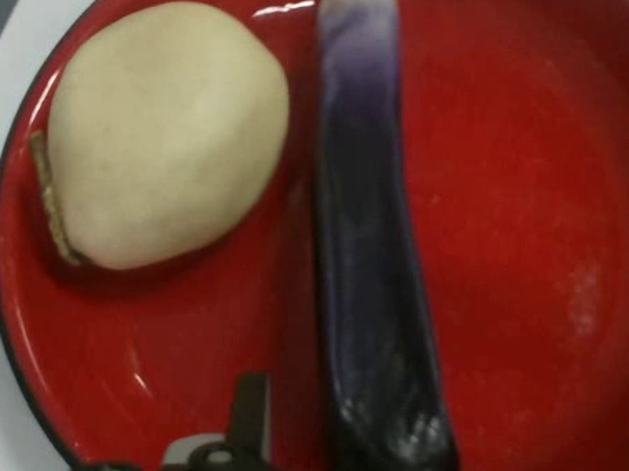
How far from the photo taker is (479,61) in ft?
1.029

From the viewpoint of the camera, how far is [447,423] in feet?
0.745

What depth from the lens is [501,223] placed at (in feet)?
0.957

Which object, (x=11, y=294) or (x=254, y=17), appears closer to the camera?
(x=11, y=294)

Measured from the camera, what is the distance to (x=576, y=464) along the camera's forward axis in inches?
9.68

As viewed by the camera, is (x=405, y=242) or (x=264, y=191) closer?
(x=405, y=242)

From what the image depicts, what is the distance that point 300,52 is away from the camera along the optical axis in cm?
32.0

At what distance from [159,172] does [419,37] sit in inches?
4.95

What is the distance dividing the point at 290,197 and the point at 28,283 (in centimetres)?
9.4

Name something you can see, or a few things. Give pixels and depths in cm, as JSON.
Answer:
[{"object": "red plate", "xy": [556, 192], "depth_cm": 29.4}, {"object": "purple eggplant", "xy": [374, 275], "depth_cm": 24.3}, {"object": "pale potato", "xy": [168, 131], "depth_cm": 24.7}]

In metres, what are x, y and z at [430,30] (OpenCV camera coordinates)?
(0.044, -0.078, 0.319)

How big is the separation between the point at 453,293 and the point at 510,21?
10.8 cm

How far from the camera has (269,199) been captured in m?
0.301

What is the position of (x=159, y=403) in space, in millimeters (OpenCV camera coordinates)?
(-51, 56, 275)

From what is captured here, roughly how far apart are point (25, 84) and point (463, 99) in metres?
0.170

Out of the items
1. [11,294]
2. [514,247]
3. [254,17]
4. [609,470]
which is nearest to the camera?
[609,470]

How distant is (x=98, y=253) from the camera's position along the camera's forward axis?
259 mm

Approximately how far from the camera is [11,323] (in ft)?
0.857
